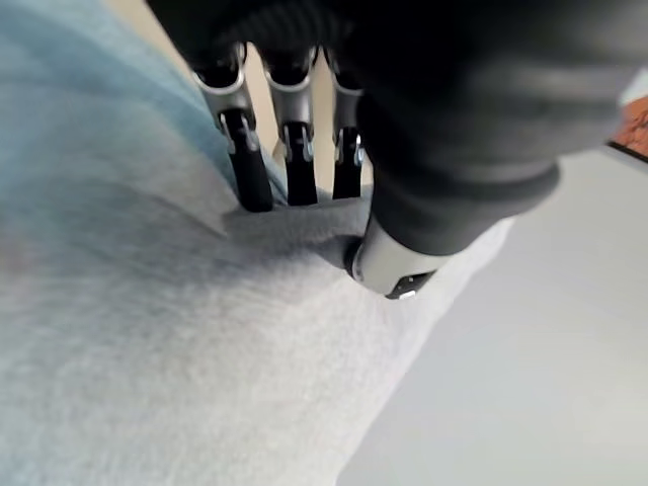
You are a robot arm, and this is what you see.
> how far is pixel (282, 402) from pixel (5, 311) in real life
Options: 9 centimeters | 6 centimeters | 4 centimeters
9 centimeters
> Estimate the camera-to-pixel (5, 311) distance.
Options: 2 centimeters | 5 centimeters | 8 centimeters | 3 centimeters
8 centimeters
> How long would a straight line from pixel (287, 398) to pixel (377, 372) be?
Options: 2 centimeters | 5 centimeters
5 centimeters
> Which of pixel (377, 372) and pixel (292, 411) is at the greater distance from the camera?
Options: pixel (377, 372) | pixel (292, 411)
pixel (377, 372)
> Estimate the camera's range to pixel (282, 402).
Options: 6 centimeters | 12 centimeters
12 centimeters
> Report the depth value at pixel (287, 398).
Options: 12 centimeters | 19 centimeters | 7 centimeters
12 centimeters
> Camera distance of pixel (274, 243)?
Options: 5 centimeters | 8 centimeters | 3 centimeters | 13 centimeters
13 centimeters
